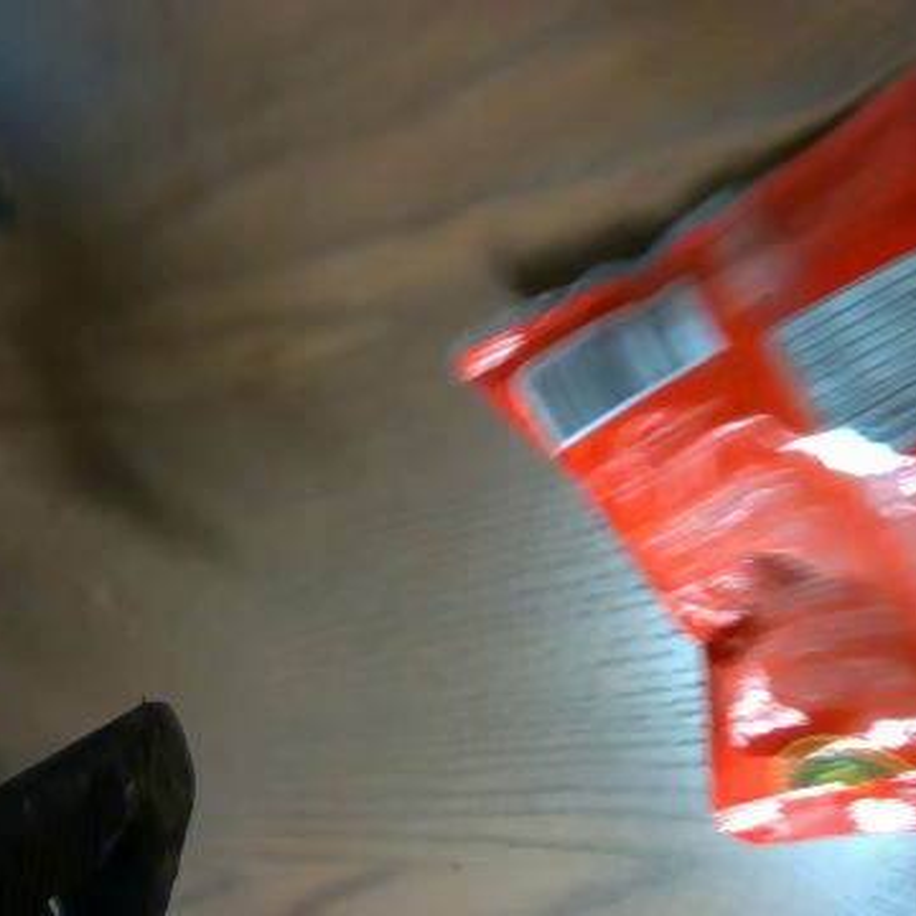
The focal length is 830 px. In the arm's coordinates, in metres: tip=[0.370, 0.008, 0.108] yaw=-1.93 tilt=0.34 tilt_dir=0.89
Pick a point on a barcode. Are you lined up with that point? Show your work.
Barcode: pixel (650, 342)
Going straight down, the gripper lands at: (715, 496)
Error right in the picture: about -0.015 m
Error up in the picture: about 0.032 m
Picture right, in the arm's axes = (cos(yaw), sin(yaw)) = (cos(-1.93), sin(-1.93)) = (-0.352, -0.936)
Picture up, in the arm's axes = (-sin(yaw), cos(yaw)) = (0.936, -0.352)
Move = error right * picture right + error up * picture up = -0.015 * (-0.352, -0.936) + 0.032 * (0.936, -0.352) = (0.035, 0.003) m
Goal = tip + move = (0.370, 0.008) + (0.035, 0.003) = (0.405, 0.011) m
Distance to move = sqrt(0.035^2 + 0.003^2) = 0.035 m
Lined up (within 0.02 m)? 0.035 >= 0.02, so no
